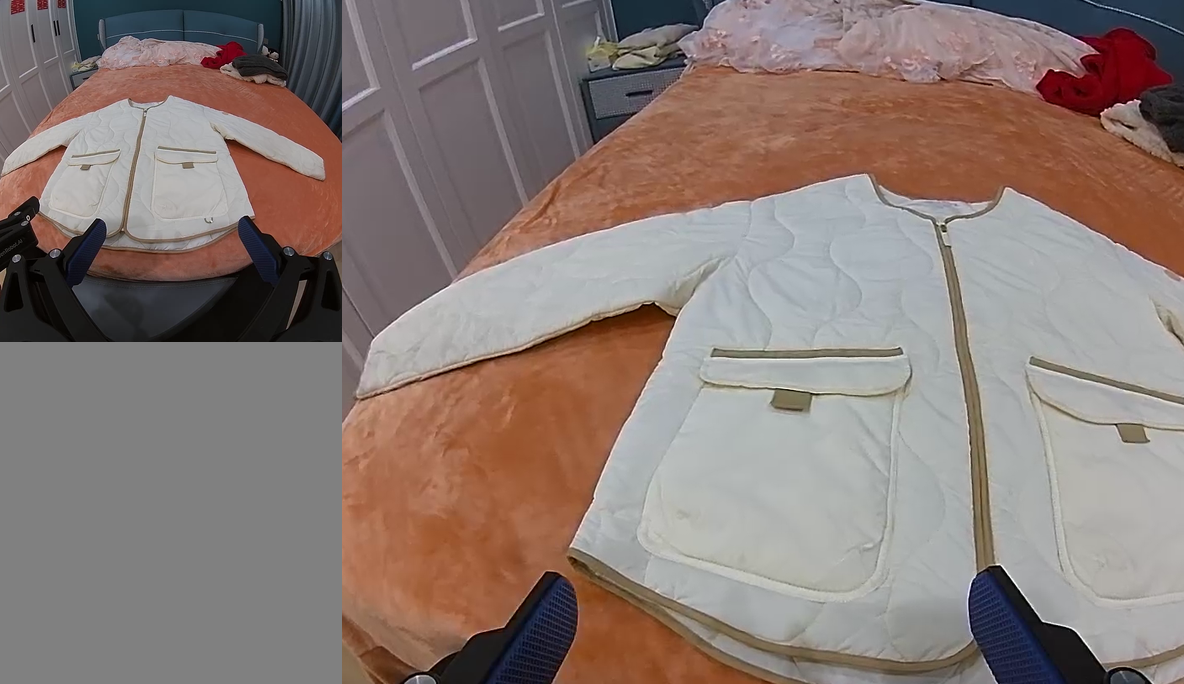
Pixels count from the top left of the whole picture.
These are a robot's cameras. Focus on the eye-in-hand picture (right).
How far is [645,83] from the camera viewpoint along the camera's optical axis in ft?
5.683

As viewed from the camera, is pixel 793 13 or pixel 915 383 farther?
pixel 793 13

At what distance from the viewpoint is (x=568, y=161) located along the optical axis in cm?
180.4

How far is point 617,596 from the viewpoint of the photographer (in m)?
0.294

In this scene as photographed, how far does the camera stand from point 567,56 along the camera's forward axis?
166.6 centimetres

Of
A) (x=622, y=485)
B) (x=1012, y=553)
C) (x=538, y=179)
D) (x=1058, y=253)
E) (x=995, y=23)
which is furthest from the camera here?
(x=538, y=179)

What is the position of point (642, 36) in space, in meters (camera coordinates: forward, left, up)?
(1.703, 0.448, 1.185)

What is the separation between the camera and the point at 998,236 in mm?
557

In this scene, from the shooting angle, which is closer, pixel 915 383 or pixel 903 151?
pixel 915 383

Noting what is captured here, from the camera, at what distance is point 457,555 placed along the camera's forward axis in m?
0.313

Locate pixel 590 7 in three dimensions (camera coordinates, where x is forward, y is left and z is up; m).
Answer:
(1.729, 0.687, 1.399)

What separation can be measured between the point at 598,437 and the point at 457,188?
1249 mm

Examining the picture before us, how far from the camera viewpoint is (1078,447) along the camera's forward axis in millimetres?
333

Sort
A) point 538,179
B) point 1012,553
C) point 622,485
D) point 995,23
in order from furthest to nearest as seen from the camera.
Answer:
1. point 538,179
2. point 995,23
3. point 622,485
4. point 1012,553

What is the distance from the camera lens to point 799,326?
45.4 cm

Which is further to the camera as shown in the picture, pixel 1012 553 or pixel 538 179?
pixel 538 179

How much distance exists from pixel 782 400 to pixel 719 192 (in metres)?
0.421

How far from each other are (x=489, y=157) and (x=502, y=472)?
1361mm

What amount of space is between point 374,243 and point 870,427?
1.228 metres

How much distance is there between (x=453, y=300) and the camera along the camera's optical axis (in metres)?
0.543

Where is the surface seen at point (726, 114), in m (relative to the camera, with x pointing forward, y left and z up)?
(1.014, 0.075, 0.479)

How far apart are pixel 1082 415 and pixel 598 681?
0.395m

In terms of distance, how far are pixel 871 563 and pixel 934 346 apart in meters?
0.211
